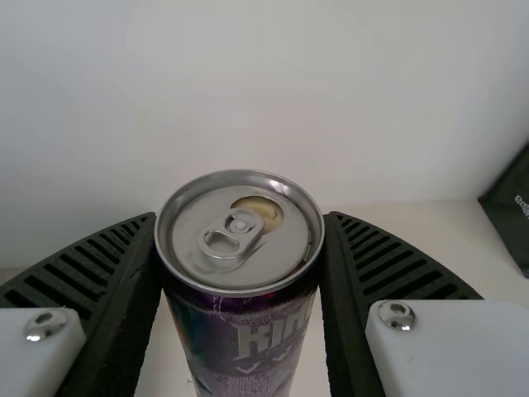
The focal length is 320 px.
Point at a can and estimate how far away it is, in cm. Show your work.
Pixel: (240, 231)
Endpoints: (162, 283), (316, 283)
Size in the image = 316 - 162 = 154 px
True size ≈ 5.0 cm
Distance from the camera = focal length * true size / size in the image = 320 * 5.0 / 154 = 10.4 cm
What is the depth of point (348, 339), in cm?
7.2
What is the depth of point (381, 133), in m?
0.367
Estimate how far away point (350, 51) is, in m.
0.294
